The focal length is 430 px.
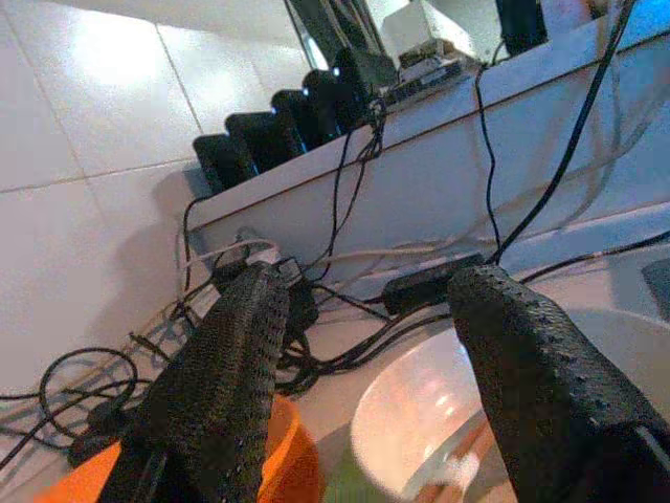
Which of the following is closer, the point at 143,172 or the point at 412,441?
the point at 412,441

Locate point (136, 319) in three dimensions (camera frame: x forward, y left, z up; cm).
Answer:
(63.7, 30.5, -10.4)

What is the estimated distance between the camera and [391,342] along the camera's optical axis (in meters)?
0.458

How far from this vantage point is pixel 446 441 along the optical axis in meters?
0.232

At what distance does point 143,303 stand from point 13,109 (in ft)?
1.045

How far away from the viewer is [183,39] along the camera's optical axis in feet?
2.800

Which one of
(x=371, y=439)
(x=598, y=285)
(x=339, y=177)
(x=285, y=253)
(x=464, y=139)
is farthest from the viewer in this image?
(x=285, y=253)

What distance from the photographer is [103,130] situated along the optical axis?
2.197ft

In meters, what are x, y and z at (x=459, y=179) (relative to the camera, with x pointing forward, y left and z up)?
(0.497, -0.142, 0.083)

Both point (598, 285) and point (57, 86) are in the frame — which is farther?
point (57, 86)

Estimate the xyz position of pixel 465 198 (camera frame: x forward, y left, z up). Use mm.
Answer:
(502, -151, 62)

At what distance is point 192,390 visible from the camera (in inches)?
2.49

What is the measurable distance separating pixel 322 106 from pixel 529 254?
0.346 m

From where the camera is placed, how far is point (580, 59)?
0.399m

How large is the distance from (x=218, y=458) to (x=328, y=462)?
271 millimetres

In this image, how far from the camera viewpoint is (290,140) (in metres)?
0.650

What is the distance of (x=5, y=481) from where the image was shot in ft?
1.515

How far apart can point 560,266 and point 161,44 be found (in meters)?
0.794

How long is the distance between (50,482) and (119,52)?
65.6 cm

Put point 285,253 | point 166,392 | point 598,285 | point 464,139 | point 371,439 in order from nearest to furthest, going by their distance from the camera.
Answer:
point 166,392, point 371,439, point 598,285, point 464,139, point 285,253

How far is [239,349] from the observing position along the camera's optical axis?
0.070 meters

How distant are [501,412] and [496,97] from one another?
0.443 m

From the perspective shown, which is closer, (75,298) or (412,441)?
(412,441)
